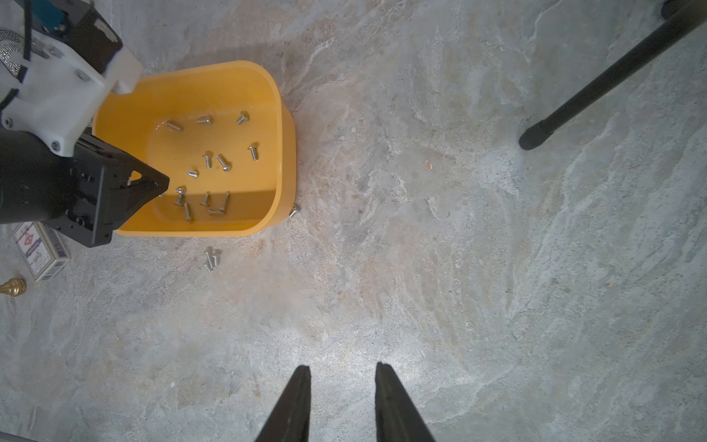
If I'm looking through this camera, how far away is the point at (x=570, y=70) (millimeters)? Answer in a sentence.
Looking through the camera, the point at (x=570, y=70) is about 241 mm away.
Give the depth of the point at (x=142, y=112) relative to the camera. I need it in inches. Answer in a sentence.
Along the camera's viewing axis, the point at (x=142, y=112) is 12.8 in out.
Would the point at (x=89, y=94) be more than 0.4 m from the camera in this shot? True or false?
false
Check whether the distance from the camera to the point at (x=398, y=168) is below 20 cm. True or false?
false
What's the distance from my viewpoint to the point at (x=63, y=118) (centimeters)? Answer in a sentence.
Measured from the camera, the point at (x=63, y=118) is 18.0 cm away.
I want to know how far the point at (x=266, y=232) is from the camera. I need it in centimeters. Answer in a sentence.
The point at (x=266, y=232) has a depth from the camera of 32.3 cm.
